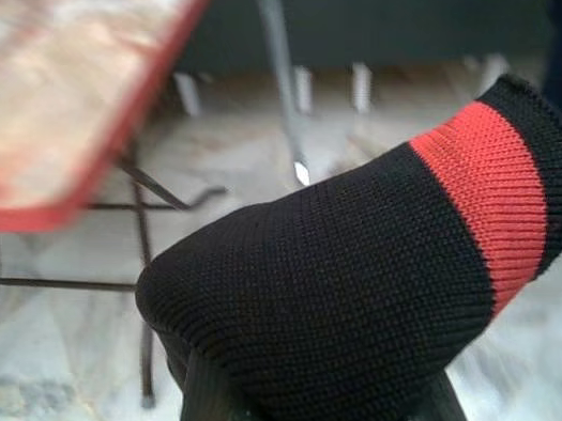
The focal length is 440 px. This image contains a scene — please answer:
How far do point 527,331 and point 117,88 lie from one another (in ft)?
3.096

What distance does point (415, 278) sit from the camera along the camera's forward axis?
0.196 ft

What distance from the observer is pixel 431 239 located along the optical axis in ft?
0.204

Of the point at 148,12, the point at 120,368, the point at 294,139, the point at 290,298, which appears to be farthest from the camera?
the point at 120,368

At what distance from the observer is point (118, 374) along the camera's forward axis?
0.907 meters

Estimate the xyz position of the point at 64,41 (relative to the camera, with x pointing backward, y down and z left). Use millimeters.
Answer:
(-309, -124, 157)

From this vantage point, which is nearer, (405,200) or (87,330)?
(405,200)

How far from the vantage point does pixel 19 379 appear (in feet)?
3.015

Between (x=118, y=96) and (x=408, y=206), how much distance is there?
0.227 meters

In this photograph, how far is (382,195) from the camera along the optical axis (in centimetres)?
6.8

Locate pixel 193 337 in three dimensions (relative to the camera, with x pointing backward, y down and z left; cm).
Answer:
(-6.4, 1.9, 1.3)

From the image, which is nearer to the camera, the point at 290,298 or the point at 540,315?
the point at 290,298

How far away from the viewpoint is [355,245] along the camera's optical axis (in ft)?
0.208

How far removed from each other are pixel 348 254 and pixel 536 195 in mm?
30

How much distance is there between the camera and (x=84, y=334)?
0.981 metres

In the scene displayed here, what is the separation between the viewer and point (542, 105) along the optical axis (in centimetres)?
7.3

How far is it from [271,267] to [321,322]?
11 millimetres

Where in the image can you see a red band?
[495, 192]
